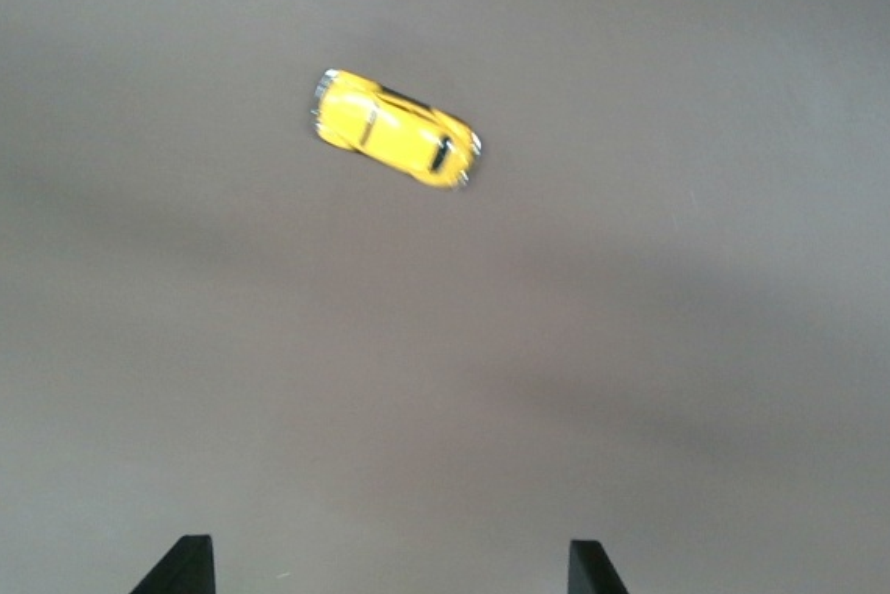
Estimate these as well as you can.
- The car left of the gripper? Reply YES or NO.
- YES
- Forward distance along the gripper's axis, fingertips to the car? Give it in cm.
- Approximately 24.2 cm.
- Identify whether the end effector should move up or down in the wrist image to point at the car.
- Up, in its own frame.
